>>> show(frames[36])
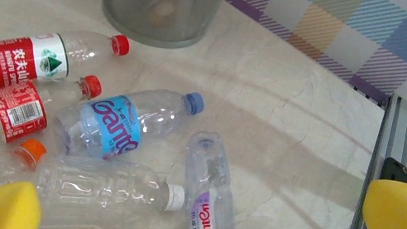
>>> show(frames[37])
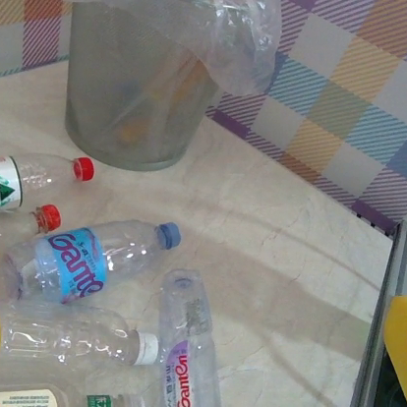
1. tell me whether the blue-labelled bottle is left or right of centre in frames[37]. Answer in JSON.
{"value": "left"}
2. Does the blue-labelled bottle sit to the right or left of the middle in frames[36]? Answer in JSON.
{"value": "left"}
